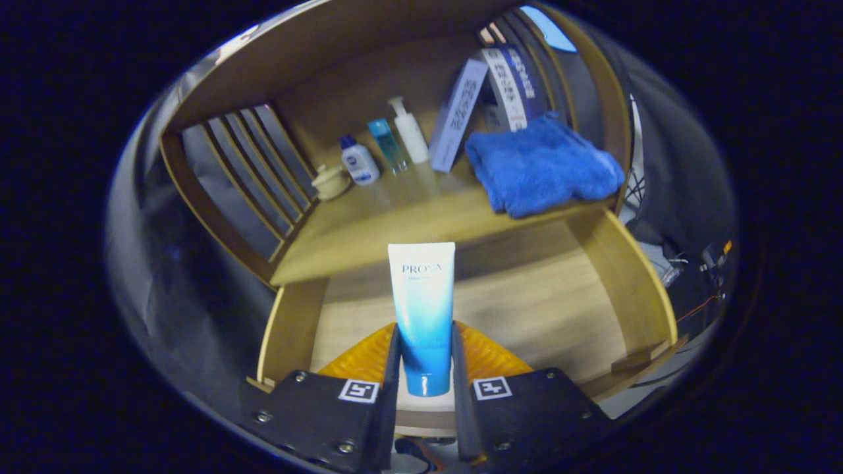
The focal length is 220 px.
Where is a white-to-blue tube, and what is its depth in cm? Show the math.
Pixel: (423, 309)
Endpoints: (396, 320), (452, 320)
Span in the image = 452 - 396 = 56 px
True span ~ 3.4 cm
Distance = focal length * true span / span in the image = 220 * 3.4 / 56 = 13.4 cm
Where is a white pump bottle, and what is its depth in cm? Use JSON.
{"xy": [408, 131], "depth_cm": 40.6}
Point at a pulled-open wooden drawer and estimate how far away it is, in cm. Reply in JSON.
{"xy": [540, 309], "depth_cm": 27.5}
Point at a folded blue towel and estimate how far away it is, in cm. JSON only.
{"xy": [540, 164], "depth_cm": 21.9}
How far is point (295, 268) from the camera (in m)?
0.324
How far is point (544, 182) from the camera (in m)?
0.201
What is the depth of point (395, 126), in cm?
43.3
